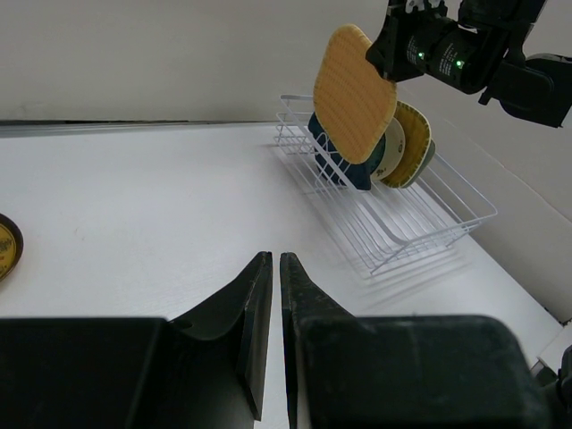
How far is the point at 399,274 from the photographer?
2.068ft

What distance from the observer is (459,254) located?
736 mm

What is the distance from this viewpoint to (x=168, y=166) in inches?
24.58

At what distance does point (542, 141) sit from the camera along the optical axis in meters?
0.693

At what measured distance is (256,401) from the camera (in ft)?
0.341

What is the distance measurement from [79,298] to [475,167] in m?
0.819

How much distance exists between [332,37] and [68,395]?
0.656 metres

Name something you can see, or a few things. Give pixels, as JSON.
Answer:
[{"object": "rack", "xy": [430, 227]}]

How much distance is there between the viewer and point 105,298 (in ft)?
1.395

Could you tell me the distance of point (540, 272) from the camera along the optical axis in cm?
73.7

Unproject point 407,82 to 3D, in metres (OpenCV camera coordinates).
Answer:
(0.311, -0.359, 0.912)

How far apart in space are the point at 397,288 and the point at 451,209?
14.04 inches

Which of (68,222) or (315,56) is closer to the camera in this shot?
(68,222)

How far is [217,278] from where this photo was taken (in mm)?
497

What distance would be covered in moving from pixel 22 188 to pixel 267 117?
551mm

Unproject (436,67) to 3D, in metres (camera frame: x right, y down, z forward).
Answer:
(0.165, -0.170, 0.387)

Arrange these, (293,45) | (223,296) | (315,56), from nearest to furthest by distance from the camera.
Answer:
(223,296), (293,45), (315,56)

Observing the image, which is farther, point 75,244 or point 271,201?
point 271,201
